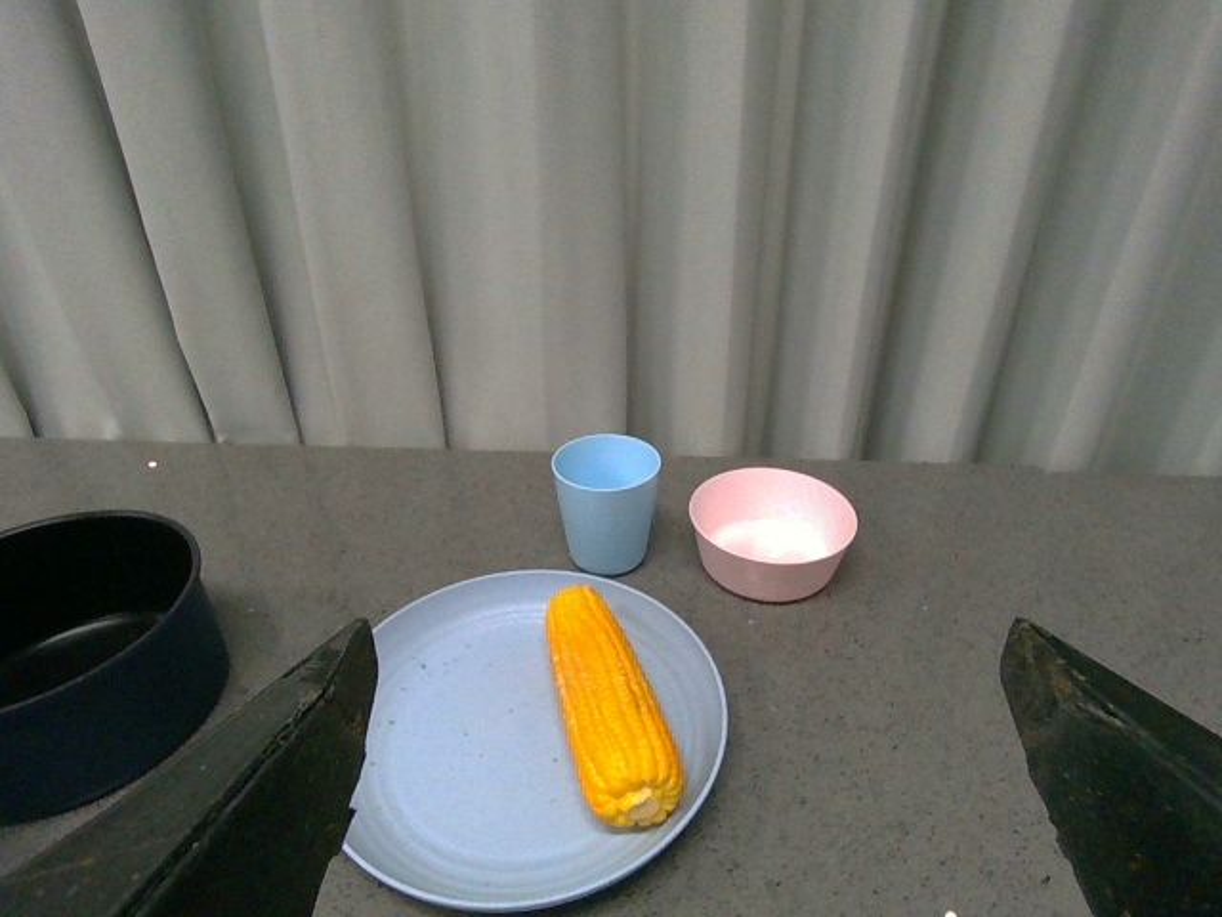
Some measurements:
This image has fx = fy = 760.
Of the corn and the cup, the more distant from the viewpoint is the cup.
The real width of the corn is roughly 49 mm.
